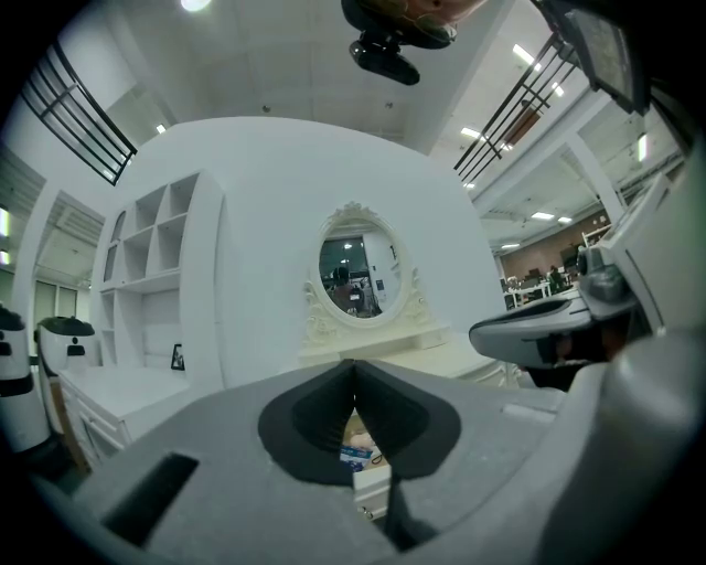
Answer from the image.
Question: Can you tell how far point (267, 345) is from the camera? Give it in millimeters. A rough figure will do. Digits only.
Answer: 774

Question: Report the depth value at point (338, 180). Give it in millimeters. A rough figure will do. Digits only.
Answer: 1029

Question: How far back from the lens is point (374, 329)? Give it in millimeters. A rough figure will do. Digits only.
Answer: 824

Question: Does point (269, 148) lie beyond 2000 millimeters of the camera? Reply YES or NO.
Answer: NO.

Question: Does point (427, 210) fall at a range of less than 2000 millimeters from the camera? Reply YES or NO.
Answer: YES.

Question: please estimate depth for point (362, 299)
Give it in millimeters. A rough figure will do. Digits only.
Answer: 891

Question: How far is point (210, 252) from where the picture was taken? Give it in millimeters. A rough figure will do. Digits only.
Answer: 772

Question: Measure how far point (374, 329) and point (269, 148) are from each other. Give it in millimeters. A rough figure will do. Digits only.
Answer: 1536

